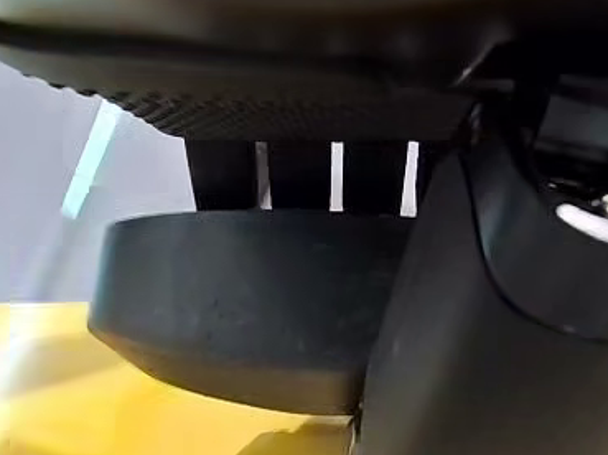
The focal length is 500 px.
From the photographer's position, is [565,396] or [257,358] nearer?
[565,396]

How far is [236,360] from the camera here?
112 millimetres

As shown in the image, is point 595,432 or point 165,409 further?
point 165,409

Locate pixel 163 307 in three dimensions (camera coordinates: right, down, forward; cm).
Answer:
(-3.2, 1.9, 12.0)

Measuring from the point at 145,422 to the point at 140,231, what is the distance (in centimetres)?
7.0

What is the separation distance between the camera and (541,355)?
7.2 centimetres

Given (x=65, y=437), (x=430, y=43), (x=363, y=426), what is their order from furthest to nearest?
(x=65, y=437)
(x=363, y=426)
(x=430, y=43)

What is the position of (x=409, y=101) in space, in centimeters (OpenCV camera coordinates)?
(1.6, -1.9, 7.6)

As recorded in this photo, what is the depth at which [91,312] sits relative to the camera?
0.134m

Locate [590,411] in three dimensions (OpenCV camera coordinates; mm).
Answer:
(46, 30, 76)

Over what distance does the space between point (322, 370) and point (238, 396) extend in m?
0.027

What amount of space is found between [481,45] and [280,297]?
0.069m

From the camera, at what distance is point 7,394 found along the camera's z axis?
157 mm

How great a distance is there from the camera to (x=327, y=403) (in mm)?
112

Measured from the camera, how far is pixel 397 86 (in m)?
0.068

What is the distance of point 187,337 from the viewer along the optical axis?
117 mm

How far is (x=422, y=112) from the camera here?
7.9cm

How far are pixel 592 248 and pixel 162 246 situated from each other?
0.305 feet

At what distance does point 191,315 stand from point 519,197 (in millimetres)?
79

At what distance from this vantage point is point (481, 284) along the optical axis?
0.072 m

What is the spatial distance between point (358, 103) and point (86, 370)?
0.147m

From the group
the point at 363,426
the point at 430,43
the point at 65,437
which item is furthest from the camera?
the point at 65,437

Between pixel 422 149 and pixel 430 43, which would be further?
pixel 422 149
